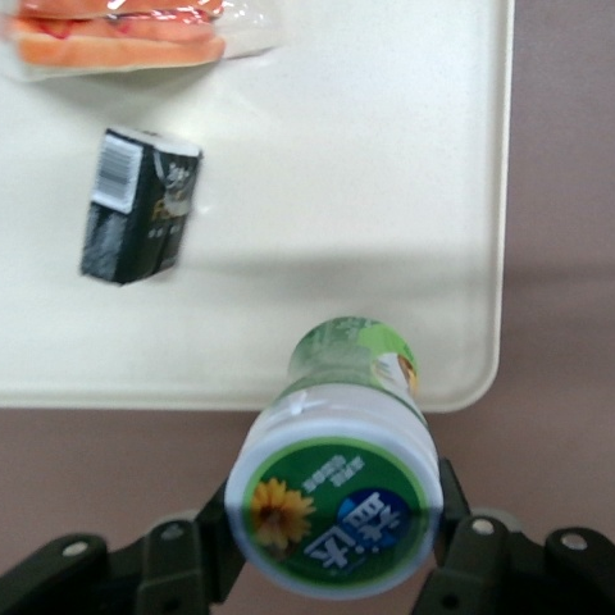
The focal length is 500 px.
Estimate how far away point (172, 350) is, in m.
0.309
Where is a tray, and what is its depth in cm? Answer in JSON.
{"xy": [351, 191], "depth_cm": 27.4}
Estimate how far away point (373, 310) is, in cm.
29.2
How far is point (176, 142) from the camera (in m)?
0.255
